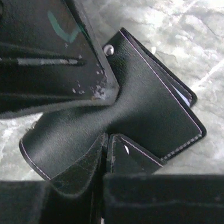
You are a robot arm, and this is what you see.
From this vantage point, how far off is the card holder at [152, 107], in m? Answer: around 0.151 meters
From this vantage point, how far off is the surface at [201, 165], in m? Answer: around 0.176 meters
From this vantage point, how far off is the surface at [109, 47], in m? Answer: around 0.150 meters
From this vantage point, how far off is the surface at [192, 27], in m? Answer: around 0.153 meters
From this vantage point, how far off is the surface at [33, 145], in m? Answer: around 0.168 meters
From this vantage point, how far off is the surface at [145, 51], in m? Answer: around 0.152 meters
